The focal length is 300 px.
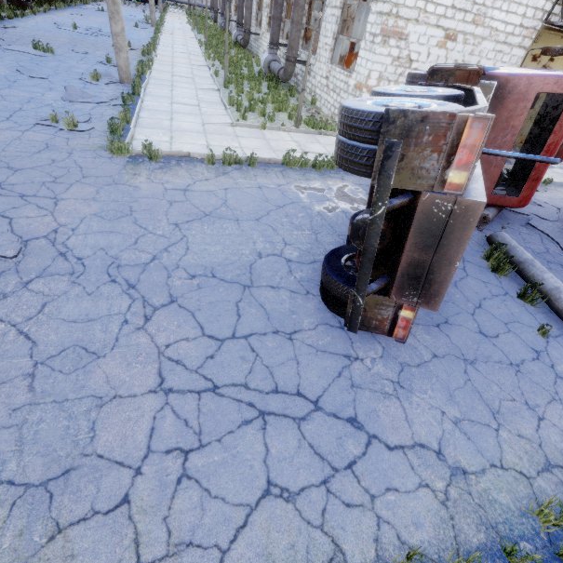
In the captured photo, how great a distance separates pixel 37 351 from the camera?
10.9 feet

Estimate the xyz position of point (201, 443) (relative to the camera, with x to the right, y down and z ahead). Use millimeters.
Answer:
(-788, 1597, 2904)

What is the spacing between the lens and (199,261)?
4.92 m

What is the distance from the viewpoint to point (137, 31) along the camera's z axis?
985 inches

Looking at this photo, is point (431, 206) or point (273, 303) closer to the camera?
point (431, 206)

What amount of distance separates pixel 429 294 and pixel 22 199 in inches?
270

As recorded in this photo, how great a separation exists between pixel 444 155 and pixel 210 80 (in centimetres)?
1650

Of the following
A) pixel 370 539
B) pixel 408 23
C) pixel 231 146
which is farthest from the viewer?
pixel 408 23

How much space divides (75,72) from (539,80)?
15.7m

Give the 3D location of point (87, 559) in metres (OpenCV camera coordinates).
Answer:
(-1.46, 2.09, 2.19)

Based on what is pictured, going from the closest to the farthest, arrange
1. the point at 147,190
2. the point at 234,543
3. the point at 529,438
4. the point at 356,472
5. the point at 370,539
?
the point at 234,543 → the point at 370,539 → the point at 356,472 → the point at 529,438 → the point at 147,190

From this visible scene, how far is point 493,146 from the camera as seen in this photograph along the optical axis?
7194mm

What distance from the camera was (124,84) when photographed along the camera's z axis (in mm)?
12229

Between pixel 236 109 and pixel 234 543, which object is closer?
pixel 234 543

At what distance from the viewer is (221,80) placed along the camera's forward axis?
52.3 ft

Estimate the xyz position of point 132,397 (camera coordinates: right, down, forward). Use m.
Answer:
(-1.57, 1.23, 3.12)

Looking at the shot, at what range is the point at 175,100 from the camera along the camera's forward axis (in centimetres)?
1151

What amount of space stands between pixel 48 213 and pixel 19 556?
4898 mm

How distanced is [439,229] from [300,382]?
7.55 feet

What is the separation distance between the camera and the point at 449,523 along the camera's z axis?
2.74m

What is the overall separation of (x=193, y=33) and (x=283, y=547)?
131 feet

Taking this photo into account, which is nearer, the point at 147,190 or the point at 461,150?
the point at 461,150

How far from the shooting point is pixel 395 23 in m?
10.1
